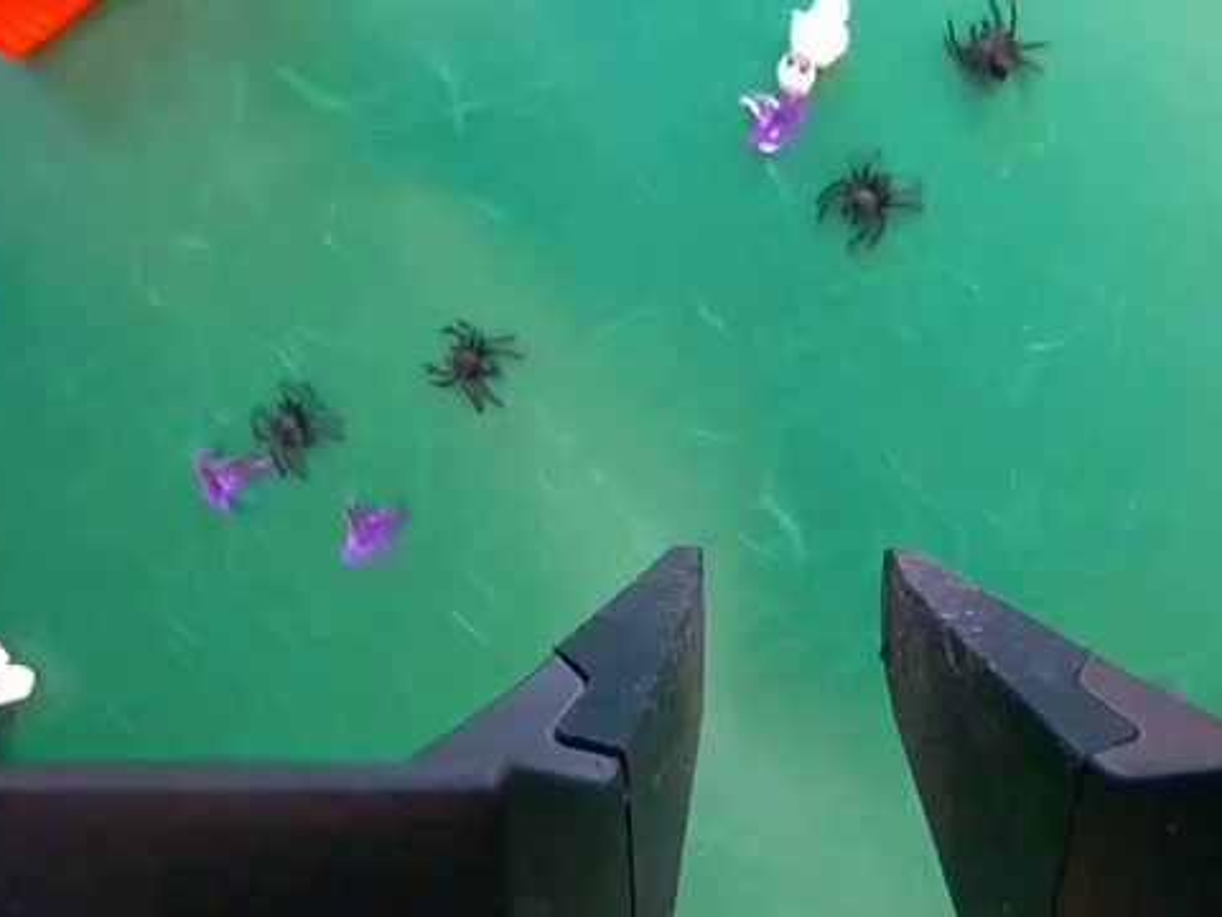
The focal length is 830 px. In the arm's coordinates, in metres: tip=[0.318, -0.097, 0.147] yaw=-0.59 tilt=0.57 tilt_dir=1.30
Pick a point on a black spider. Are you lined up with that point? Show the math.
Black spider: at (866, 192)
Going straight down, the gripper lands at: (864, 601)
Error right in the picture ≈ 0.004 m
Error up in the picture ≈ 0.132 m
Picture right, in the arm's axes = (cos(yaw), sin(yaw)) = (cos(-0.59), sin(-0.59)) = (0.831, -0.556)
Picture up, in the arm's axes = (-sin(yaw), cos(yaw)) = (0.556, 0.831)
Move = error right * picture right + error up * picture up = 0.004 * (0.831, -0.556) + 0.132 * (0.556, 0.831) = (0.077, 0.107) m
Goal = tip + move = (0.318, -0.097) + (0.077, 0.107) = (0.395, 0.010) m
Distance to move = sqrt(0.077^2 + 0.107^2) = 0.132 m
Lined up (within 0.02 m)? 0.132 >= 0.02, so no
